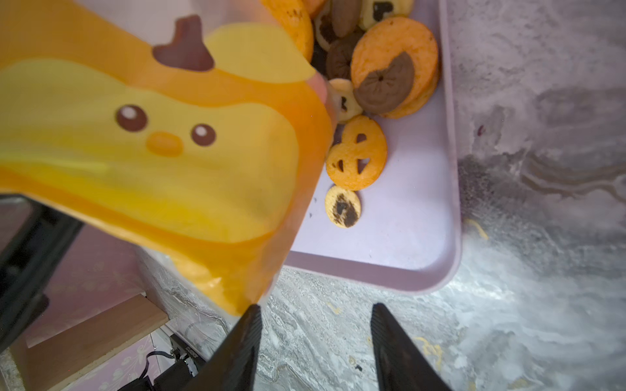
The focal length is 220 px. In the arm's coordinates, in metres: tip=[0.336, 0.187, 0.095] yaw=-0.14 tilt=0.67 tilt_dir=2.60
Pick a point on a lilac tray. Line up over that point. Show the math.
Lilac tray: at (398, 250)
Going straight down, the gripper lands at: (379, 247)
Error right in the image ~ 0.013 m
Error up in the image ~ 0.001 m
Image right, in the arm's axes = (cos(yaw), sin(yaw)) = (cos(-0.14), sin(-0.14)) = (0.990, -0.140)
Image up, in the arm's axes = (-sin(yaw), cos(yaw)) = (0.140, 0.990)
Move = error right * image right + error up * image up = 0.013 * (0.990, -0.140) + 0.001 * (0.140, 0.990) = (0.013, -0.001) m
New position = tip + move = (0.336, 0.187) + (0.013, -0.001) = (0.349, 0.186) m
Length of the move = sqrt(0.013**2 + (-0.001)**2) = 0.013 m
Lined up before moving (within 0.02 m)? 0.013 < 0.02, so yes
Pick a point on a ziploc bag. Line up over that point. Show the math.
Ziploc bag: at (168, 137)
Going straight down, the gripper lands at: (379, 247)
Error right in the image ~ -0.031 m
Error up in the image ~ 0.070 m
Image right, in the arm's axes = (cos(yaw), sin(yaw)) = (cos(-0.14), sin(-0.14)) = (0.990, -0.140)
Image up, in the arm's axes = (-sin(yaw), cos(yaw)) = (0.140, 0.990)
Move = error right * image right + error up * image up = -0.031 * (0.990, -0.140) + 0.070 * (0.140, 0.990) = (-0.021, 0.074) m
New position = tip + move = (0.336, 0.187) + (-0.021, 0.074) = (0.315, 0.261) m
Length of the move = sqrt((-0.021)**2 + 0.074**2) = 0.077 m
Lined up before moving (within 0.02 m)? 0.077 >= 0.02, so no
